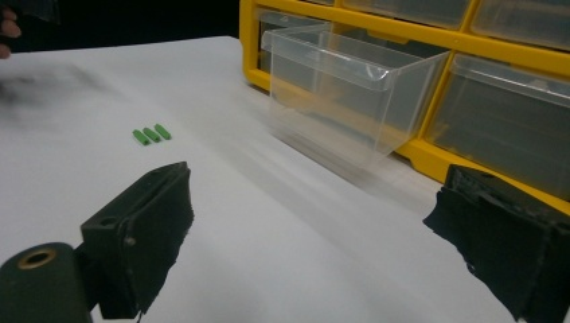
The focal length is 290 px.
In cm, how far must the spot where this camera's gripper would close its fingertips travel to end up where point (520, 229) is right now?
6.6

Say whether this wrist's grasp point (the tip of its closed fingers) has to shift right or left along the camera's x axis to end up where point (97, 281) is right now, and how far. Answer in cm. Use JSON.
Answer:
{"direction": "left", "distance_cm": 5.0}

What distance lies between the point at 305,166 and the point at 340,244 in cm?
9.1

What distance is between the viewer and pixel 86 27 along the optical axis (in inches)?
20.31

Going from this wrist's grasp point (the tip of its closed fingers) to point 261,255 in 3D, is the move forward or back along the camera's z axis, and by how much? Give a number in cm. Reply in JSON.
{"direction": "forward", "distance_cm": 6.9}

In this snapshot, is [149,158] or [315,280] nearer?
[315,280]

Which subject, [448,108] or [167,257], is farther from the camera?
[448,108]

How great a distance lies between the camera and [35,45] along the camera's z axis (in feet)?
1.58

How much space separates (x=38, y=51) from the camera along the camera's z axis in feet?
1.57

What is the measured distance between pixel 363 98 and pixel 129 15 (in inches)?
21.32

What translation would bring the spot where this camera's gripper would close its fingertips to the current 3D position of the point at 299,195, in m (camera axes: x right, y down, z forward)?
(0.003, 0.021, 0.120)

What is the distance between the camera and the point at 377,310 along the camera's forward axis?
15.7cm

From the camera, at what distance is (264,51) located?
0.40 m

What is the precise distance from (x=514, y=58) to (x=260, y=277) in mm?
226

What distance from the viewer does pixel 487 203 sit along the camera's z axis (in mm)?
73

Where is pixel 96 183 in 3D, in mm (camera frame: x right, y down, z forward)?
(-144, 17, 222)

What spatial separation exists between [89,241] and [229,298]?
0.11 m

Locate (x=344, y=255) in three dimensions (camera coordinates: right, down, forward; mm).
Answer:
(39, 60, 187)

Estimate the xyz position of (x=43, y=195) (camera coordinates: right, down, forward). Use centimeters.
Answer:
(-17.2, 2.5, 20.7)

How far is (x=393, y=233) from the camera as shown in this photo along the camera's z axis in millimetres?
207

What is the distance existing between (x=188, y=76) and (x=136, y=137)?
0.19m

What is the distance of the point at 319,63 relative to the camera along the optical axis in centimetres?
20.5

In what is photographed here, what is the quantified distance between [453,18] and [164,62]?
0.42 meters

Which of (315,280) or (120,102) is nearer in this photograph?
(315,280)

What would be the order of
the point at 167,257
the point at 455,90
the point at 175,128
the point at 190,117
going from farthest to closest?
the point at 190,117 → the point at 175,128 → the point at 455,90 → the point at 167,257

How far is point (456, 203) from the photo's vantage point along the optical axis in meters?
0.08

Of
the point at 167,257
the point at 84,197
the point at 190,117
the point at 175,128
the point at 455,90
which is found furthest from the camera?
the point at 190,117
